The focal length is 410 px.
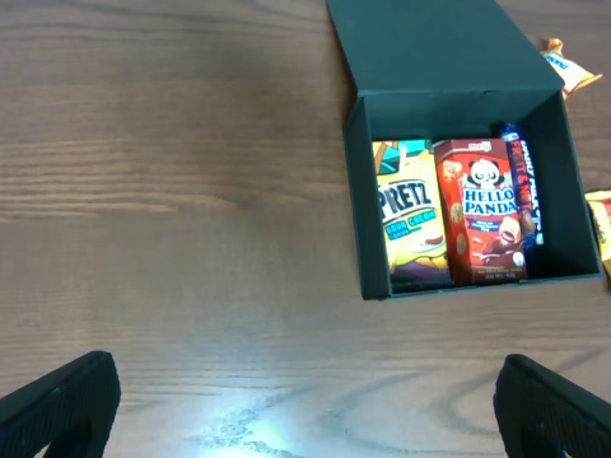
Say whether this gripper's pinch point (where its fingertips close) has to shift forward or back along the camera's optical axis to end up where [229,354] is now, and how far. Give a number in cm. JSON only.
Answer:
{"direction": "forward", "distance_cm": 30.0}

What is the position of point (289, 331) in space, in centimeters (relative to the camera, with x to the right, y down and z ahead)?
(-1.6, 10.0, 40.4)

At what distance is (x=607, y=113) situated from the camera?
48.3 centimetres

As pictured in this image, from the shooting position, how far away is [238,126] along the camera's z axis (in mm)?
437

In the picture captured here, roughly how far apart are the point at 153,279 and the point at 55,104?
8.29 inches

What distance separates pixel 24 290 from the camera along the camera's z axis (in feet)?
1.273

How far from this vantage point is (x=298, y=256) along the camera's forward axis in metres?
0.418

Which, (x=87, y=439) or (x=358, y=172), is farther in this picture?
(x=358, y=172)

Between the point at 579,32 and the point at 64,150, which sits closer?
the point at 64,150

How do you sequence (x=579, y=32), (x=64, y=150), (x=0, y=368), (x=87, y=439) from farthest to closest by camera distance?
1. (x=579, y=32)
2. (x=64, y=150)
3. (x=0, y=368)
4. (x=87, y=439)

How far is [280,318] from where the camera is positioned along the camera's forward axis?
1.331ft

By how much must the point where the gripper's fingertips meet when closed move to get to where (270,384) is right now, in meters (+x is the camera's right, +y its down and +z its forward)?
(-0.032, 0.115, 0.299)

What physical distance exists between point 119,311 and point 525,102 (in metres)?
0.447

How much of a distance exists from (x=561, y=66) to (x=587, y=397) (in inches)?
19.15

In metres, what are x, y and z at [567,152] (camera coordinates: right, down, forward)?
(0.247, -0.073, 0.389)

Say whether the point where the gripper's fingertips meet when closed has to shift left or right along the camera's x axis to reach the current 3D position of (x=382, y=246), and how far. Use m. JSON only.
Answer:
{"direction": "right", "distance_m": 0.067}

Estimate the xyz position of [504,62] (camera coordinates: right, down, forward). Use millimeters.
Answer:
(196, -164, 406)

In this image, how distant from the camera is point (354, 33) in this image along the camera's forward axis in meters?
0.429

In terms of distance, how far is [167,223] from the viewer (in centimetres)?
41.2

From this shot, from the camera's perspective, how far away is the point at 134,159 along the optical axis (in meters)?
0.421

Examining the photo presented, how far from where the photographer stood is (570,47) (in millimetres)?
496

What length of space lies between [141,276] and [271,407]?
177mm

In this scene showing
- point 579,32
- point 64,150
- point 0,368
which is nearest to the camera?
point 0,368

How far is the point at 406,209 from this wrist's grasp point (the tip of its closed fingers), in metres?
0.327

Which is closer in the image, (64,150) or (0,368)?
(0,368)

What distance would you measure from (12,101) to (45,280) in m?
0.191

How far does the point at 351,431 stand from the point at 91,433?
13.96 inches
